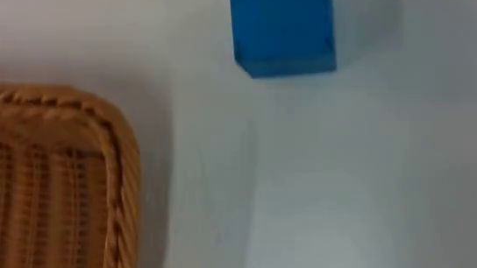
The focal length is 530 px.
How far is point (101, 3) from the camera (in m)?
0.329
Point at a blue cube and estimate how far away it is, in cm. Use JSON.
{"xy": [282, 19], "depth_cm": 26.2}
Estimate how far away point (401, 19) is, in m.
0.303
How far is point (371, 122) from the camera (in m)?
0.305
